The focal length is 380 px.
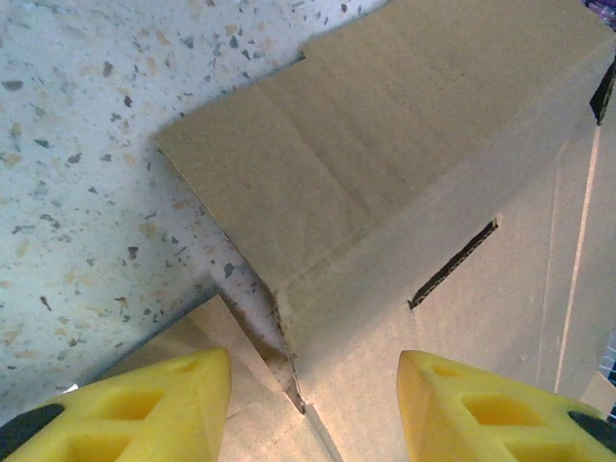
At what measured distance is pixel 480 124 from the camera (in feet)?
0.350

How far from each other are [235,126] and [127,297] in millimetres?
50

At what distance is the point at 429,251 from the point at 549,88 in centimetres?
6.3

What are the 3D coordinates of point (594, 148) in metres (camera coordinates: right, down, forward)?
(0.163, -0.047, 0.213)

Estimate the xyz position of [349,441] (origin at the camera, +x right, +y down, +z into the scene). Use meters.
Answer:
(0.016, 0.080, 0.142)

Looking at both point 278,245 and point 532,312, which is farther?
point 532,312

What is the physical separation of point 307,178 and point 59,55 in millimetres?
56

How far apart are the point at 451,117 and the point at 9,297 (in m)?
0.116

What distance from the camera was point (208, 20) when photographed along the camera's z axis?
9.0 centimetres

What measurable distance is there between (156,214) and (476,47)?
10.8 centimetres

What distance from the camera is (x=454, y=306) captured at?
0.160 meters

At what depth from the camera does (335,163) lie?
94mm

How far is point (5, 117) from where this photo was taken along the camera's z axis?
0.234 feet

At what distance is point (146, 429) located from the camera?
0.057m

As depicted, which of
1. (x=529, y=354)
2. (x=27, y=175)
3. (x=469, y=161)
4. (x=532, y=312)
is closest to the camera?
(x=27, y=175)

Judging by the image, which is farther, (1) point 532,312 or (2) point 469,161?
(1) point 532,312

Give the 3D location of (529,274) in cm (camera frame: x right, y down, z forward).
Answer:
(12.2, 2.4, 20.7)

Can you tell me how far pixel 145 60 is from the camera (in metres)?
0.084

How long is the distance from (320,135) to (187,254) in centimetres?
4.7

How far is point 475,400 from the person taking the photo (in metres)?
0.068

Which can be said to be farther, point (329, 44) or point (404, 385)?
point (329, 44)

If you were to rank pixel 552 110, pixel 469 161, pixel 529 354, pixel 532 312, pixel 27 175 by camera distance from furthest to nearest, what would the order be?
pixel 529 354 > pixel 532 312 > pixel 552 110 > pixel 469 161 > pixel 27 175

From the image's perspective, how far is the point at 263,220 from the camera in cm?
8.5
